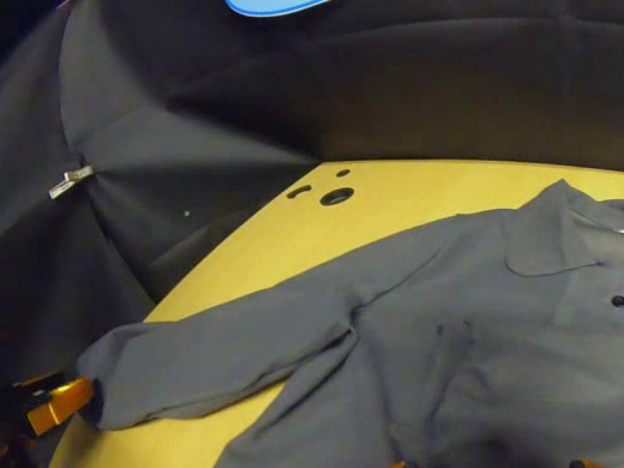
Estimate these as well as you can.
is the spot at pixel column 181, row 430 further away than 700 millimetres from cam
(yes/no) No
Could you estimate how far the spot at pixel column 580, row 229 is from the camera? 324 millimetres
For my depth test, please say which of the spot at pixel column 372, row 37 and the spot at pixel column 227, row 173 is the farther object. The spot at pixel column 227, row 173
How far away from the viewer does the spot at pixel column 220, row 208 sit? 809 millimetres
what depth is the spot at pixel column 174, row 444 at 317 millimetres
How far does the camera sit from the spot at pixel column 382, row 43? 443 millimetres
